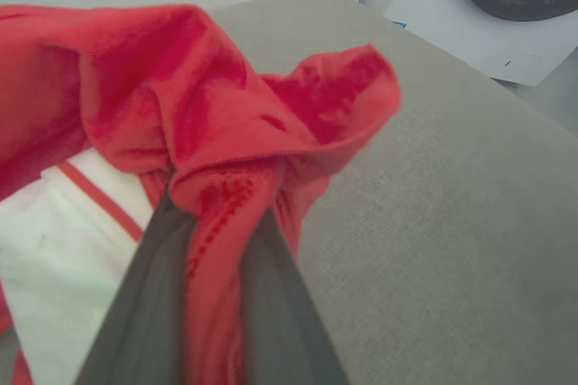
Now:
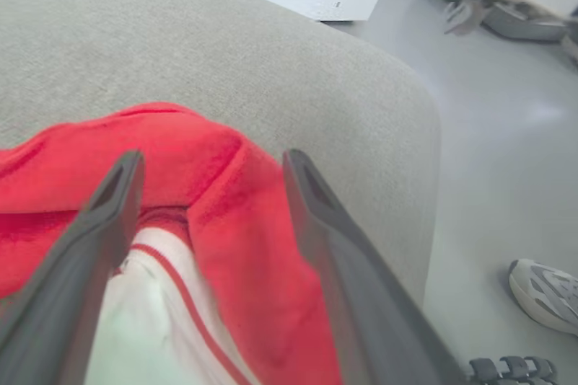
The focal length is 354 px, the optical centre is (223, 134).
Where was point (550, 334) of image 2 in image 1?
out of view
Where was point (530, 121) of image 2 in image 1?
out of view
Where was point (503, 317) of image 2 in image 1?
out of view
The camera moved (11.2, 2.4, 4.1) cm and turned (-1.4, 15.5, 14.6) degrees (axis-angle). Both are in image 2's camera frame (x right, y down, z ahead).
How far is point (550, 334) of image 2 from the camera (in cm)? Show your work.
Match in image 1: out of view, so can't triangulate
Depth by eye ≈ 98.9 cm
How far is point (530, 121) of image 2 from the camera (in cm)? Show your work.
Match in image 1: out of view, so can't triangulate
Depth by eye ≈ 134.2 cm
